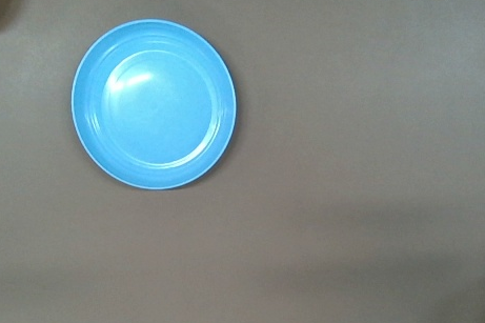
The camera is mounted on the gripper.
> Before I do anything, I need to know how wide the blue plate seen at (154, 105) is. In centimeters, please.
Maybe 20.0 cm.
